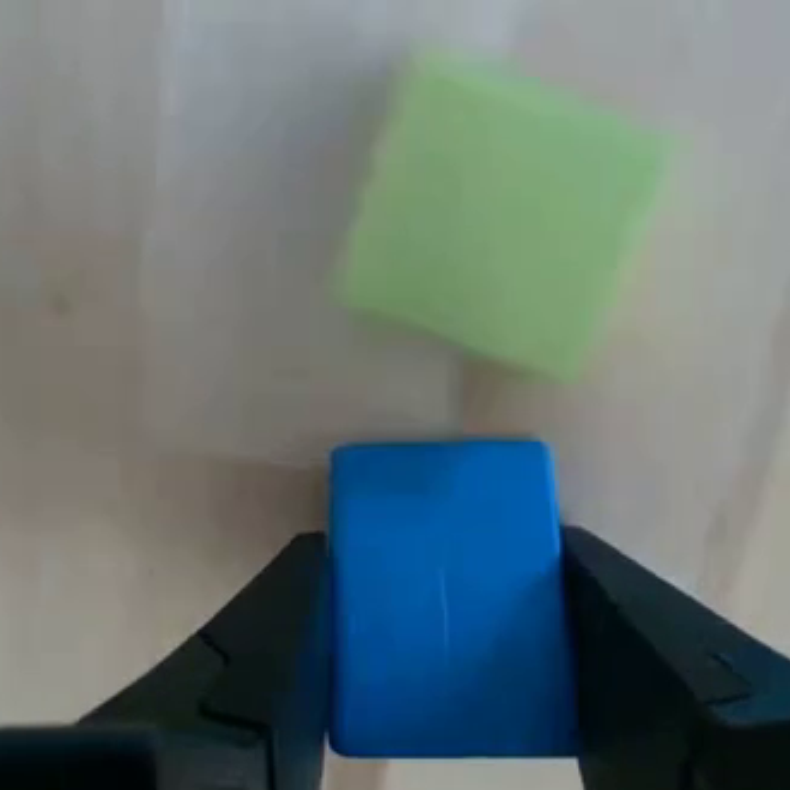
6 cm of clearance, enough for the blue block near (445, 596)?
Yes
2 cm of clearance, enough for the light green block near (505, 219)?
No
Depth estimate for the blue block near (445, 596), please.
9.4 cm
